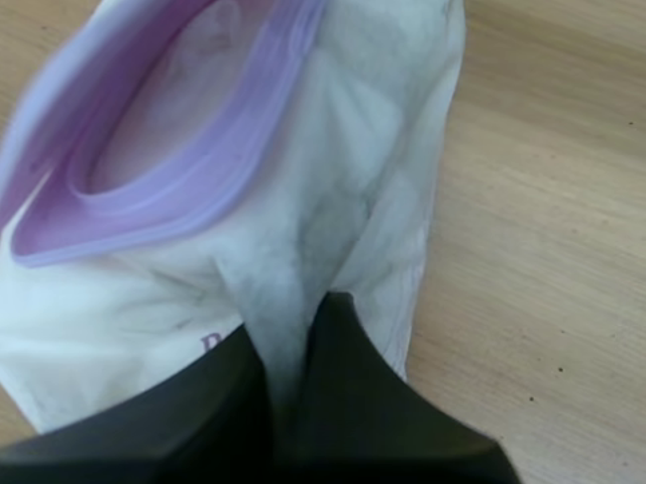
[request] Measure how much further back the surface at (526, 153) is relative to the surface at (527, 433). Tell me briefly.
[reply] I'd say 41 mm.
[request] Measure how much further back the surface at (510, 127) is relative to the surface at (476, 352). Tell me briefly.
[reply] I'd say 35 mm.
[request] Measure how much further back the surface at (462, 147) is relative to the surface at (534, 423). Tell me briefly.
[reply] I'd say 43 mm.
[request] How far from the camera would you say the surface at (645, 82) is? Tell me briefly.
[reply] It's about 209 mm away.
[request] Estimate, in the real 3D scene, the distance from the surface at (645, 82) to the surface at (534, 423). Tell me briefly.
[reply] About 154 mm, straight-line.
